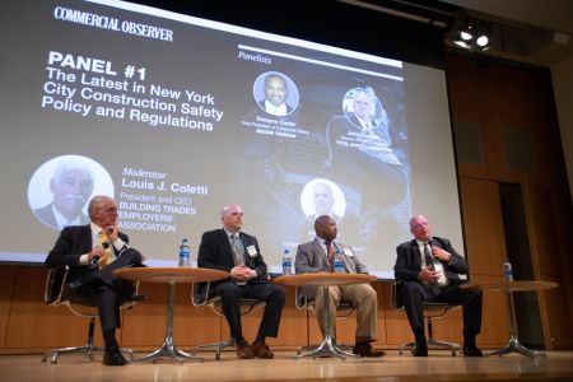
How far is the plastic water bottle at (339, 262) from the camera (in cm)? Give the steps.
Edges: (338, 250), (339, 272)
Actual size ≈ 15.4 cm
Size in the image = √((339 - 338)² + (272 - 250)²) = 22 px
Focal length ≈ 530 px
Depth = focal length · actual size / size in the image = 530 · 15.4 / 22 = 371.0 cm
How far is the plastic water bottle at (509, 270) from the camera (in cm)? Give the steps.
Edges: (506, 257), (509, 281)
Actual size ≈ 17.6 cm
Size in the image = √((509 - 506)² + (281 - 257)²) = 24 px
Depth = focal length · actual size / size in the image = 530 · 17.6 / 24 = 388.7 cm
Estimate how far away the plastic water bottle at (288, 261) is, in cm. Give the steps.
Edges: (286, 247), (288, 275)
Actual size ≈ 20.0 cm
Size in the image = √((288 - 286)² + (275 - 247)²) = 28 px
Depth = focal length · actual size / size in the image = 530 · 20.0 / 28 = 378.6 cm
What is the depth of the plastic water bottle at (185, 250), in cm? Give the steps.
Edges: (184, 238), (184, 267)
Actual size ≈ 17.5 cm
Size in the image = 267 - 238 = 29 px
Depth = focal length · actual size / size in the image = 530 · 17.5 / 29 = 319.8 cm
